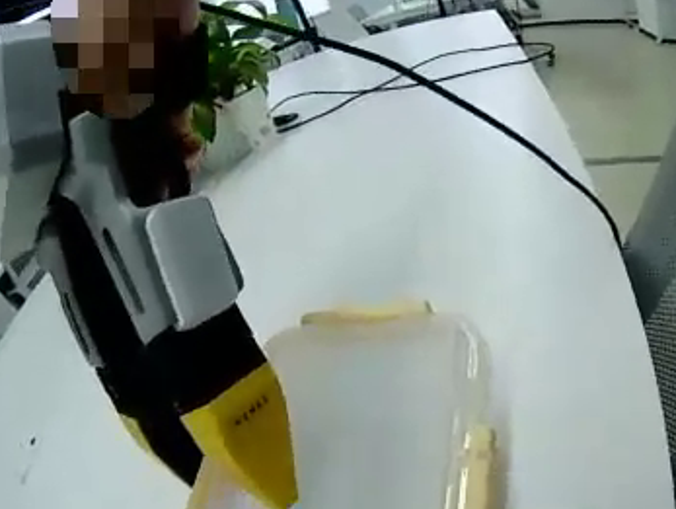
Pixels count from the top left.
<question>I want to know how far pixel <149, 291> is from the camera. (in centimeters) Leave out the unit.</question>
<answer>9.2</answer>
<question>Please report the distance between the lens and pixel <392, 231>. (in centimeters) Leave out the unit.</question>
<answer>35.6</answer>
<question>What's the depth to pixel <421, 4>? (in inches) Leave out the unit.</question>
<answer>98.4</answer>
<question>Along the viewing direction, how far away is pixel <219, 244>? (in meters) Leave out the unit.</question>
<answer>0.102</answer>
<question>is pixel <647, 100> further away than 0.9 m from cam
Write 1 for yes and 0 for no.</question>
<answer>1</answer>
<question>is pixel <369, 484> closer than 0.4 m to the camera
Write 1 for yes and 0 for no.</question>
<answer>1</answer>
